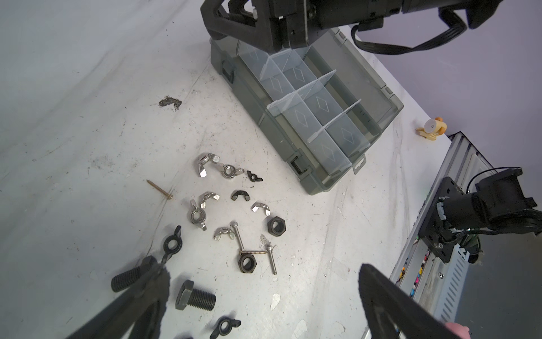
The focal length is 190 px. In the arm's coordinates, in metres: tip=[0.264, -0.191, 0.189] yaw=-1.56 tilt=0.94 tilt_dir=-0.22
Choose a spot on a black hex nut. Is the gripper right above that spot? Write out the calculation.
Black hex nut: at (277, 224)
Spot straight below the gripper: (224, 269)
Error right in the picture ≈ 0.074 m
Error up in the picture ≈ 0.056 m
Picture right, in the arm's axes = (cos(yaw), sin(yaw)) = (cos(-1.56), sin(-1.56)) = (0.011, -1.000)
Picture up, in the arm's axes = (-sin(yaw), cos(yaw)) = (1.000, 0.011)
Move = error right × picture right + error up × picture up = 0.074 × (0.011, -1.000) + 0.056 × (1.000, 0.011) = (0.057, -0.073) m
Target = tip + move = (0.264, -0.191) + (0.057, -0.073) = (0.321, -0.264) m
Distance to move = √(0.057² + (-0.073)²) = 0.093 m
Lined up (within 0.02 m)? 0.093 ≥ 0.02, so no
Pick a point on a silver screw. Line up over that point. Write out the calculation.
Silver screw: at (268, 247)
Spot straight below the gripper: (224, 269)
Error right in the picture ≈ 0.057 m
Error up in the picture ≈ 0.024 m
Picture right, in the arm's axes = (cos(yaw), sin(yaw)) = (cos(-1.56), sin(-1.56)) = (0.011, -1.000)
Picture up, in the arm's axes = (-sin(yaw), cos(yaw)) = (1.000, 0.011)
Move = error right × picture right + error up × picture up = 0.057 × (0.011, -1.000) + 0.024 × (1.000, 0.011) = (0.025, -0.057) m
Target = tip + move = (0.264, -0.191) + (0.025, -0.057) = (0.289, -0.248) m
Distance to move = √(0.025² + (-0.057)²) = 0.062 m
Already lined up (within 0.02 m)? 0.062 ≥ 0.02, so no
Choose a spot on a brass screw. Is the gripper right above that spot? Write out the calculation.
Brass screw: at (168, 195)
Spot straight below the gripper: (224, 269)
Error right in the picture ≈ -0.080 m
Error up in the picture ≈ 0.082 m
Picture right, in the arm's axes = (cos(yaw), sin(yaw)) = (cos(-1.56), sin(-1.56)) = (0.011, -1.000)
Picture up, in the arm's axes = (-sin(yaw), cos(yaw)) = (1.000, 0.011)
Move = error right × picture right + error up × picture up = -0.080 × (0.011, -1.000) + 0.082 × (1.000, 0.011) = (0.081, 0.081) m
Target = tip + move = (0.264, -0.191) + (0.081, 0.081) = (0.345, -0.110) m
Distance to move = √(0.081² + 0.081²) = 0.115 m
Lined up (within 0.02 m)? 0.115 ≥ 0.02, so no
